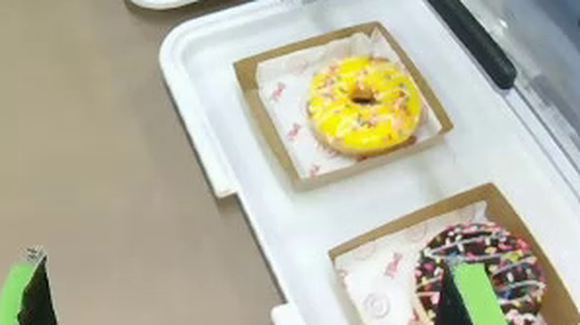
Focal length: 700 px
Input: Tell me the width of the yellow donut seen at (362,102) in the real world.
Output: 90 mm
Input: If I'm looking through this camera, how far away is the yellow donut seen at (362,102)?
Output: 585 mm
